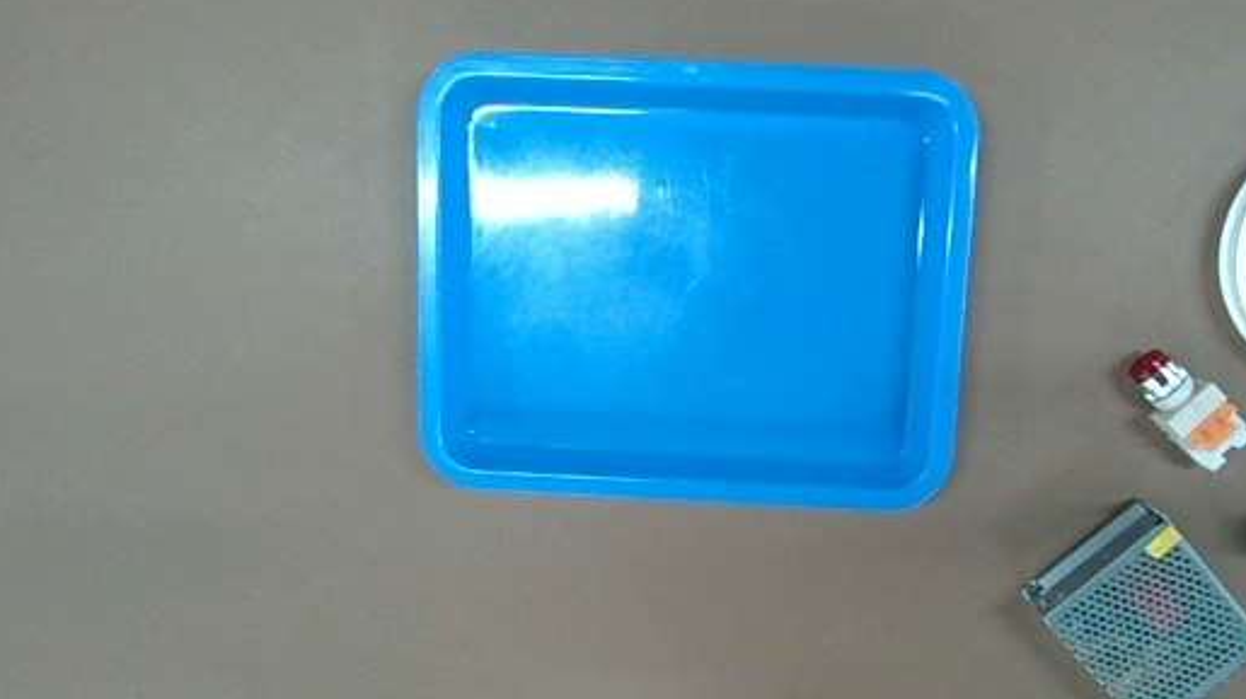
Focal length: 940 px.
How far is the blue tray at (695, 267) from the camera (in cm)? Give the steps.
Physical span ≈ 33.3 cm
Edges: (419, 268), (963, 293)
Span in pixels = sqrt((963 - 419)^2 + (293 - 268)^2) = 545 px
Distance from the camera = focal length * physical span / span in pixels = 940 * 33.3 / 545 = 57.4 cm
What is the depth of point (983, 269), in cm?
59.2
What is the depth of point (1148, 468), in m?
0.611
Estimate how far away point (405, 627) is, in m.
0.637
